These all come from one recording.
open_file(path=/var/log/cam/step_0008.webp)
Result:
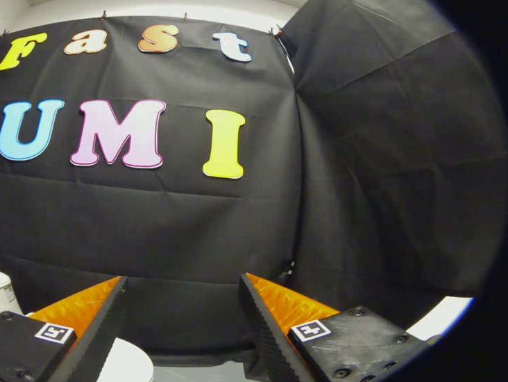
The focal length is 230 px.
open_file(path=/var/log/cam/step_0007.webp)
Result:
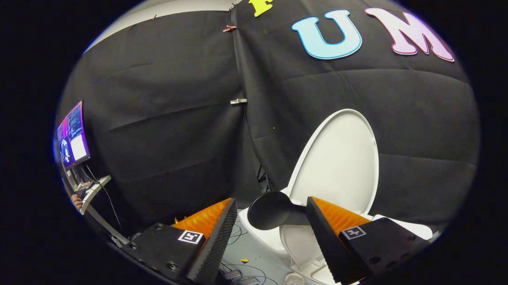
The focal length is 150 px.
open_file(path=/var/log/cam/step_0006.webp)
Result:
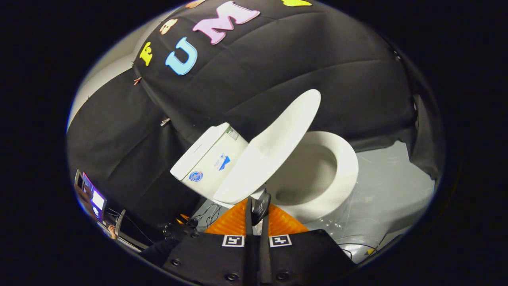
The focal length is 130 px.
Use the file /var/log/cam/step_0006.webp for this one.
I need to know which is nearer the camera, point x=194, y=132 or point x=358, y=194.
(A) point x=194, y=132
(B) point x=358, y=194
B

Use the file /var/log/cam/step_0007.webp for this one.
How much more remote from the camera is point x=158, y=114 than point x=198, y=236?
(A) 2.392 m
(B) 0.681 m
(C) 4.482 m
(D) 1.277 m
B

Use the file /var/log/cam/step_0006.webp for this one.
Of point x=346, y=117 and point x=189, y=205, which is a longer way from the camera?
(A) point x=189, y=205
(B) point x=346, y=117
A

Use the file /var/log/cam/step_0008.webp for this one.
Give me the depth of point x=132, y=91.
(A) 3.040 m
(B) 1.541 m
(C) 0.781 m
C

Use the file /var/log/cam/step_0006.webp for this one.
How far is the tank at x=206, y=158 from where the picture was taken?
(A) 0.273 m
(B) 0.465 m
B

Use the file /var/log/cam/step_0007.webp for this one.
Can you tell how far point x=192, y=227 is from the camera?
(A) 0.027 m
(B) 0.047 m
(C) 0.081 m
C

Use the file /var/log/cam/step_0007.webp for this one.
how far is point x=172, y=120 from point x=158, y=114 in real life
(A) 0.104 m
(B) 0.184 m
A

